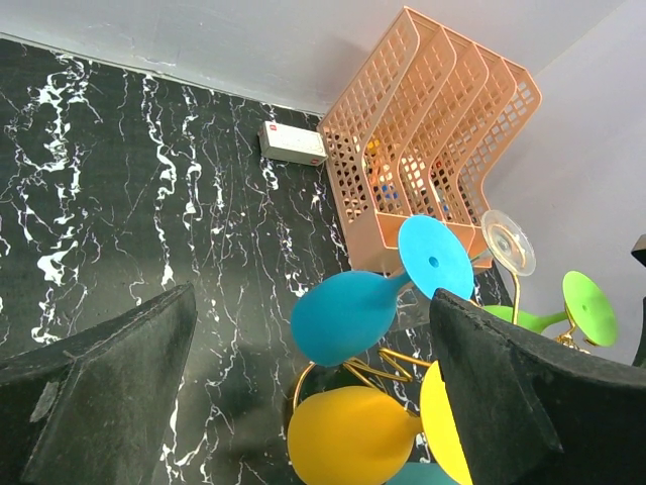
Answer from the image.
In this image, the depth of the small white box is roughly 0.68 m.
A ruler laid along the small white box would read about 0.12 m.
The small white box has a width of 0.06 m.
